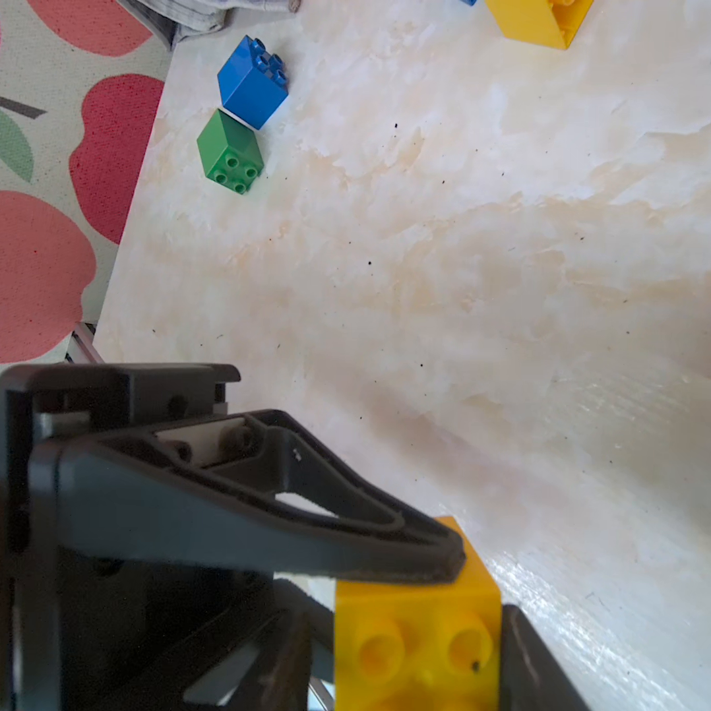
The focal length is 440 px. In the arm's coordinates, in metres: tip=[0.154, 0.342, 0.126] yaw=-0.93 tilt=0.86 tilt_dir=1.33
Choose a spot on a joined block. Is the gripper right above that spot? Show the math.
Joined block: at (414, 636)
Spot straight below the gripper: (400, 634)
Offset right in the picture: about 0.011 m
Offset up in the picture: about 0.004 m
Picture right, in the arm's axes = (cos(yaw), sin(yaw)) = (cos(-0.93), sin(-0.93)) = (0.598, -0.802)
Picture up, in the arm's axes = (-sin(yaw), cos(yaw)) = (0.802, 0.598)
Move = offset right * picture right + offset up * picture up = 0.011 * (0.598, -0.802) + 0.004 * (0.802, 0.598) = (0.010, -0.006) m
New position = tip + move = (0.154, 0.342) + (0.010, -0.006) = (0.164, 0.336) m
Distance to move = sqrt(0.010^2 + (-0.006)^2) = 0.012 m
Lined up (within 0.02 m)? 0.012 < 0.02, so yes
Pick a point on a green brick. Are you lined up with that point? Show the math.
Green brick: at (229, 144)
Spot straight below the gripper: (400, 634)
Offset right in the picture: about -0.214 m
Offset up in the picture: about 0.246 m
Picture right, in the arm's axes = (cos(yaw), sin(yaw)) = (cos(-0.93), sin(-0.93)) = (0.598, -0.802)
Picture up, in the arm's axes = (-sin(yaw), cos(yaw)) = (0.802, 0.598)
Move = offset right * picture right + offset up * picture up = -0.214 * (0.598, -0.802) + 0.246 * (0.802, 0.598) = (0.069, 0.319) m
New position = tip + move = (0.154, 0.342) + (0.069, 0.319) = (0.223, 0.661) m
Distance to move = sqrt(0.069^2 + 0.319^2) = 0.326 m
Lined up (within 0.02 m)? 0.326 >= 0.02, so no
